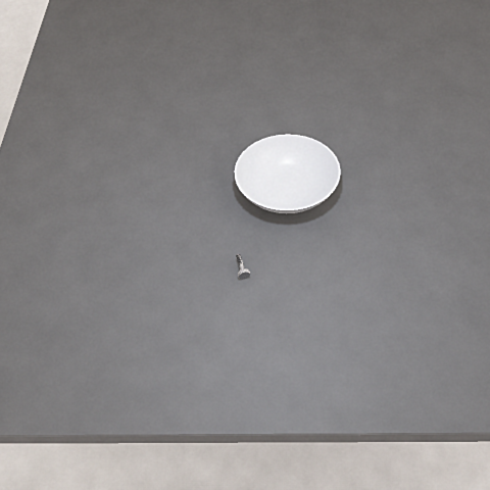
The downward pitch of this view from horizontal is 52°.
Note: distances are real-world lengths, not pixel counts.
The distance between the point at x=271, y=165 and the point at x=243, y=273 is 24.5 centimeters.
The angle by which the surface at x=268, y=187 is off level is 1°.
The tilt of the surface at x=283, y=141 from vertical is 28°.
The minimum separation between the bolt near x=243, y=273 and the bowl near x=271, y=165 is 8.8 centimeters.
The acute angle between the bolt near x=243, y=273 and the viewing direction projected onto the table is 11°.
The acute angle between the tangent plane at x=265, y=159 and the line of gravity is 47°.
